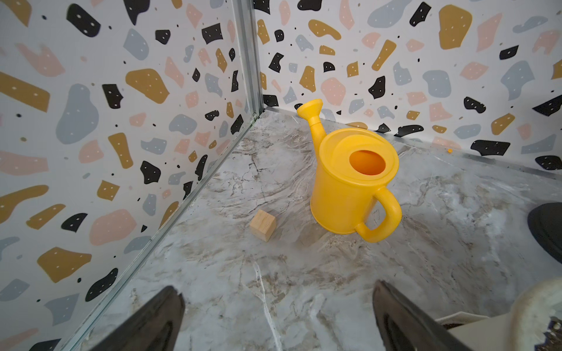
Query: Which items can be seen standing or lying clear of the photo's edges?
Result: Yellow watering can, small wooden block
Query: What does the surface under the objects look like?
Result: It is a grey and white surface with a marble-like pattern.
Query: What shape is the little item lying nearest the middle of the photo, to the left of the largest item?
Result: It is shaped like a cube.
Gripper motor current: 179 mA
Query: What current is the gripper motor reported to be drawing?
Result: The gripper motor is drawing 179 mA.
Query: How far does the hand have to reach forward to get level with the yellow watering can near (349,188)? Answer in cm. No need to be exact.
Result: About 14 centimeters.
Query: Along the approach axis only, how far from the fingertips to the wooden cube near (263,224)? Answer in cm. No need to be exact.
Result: About 17 centimeters.
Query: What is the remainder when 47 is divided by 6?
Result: The remainder is 5.
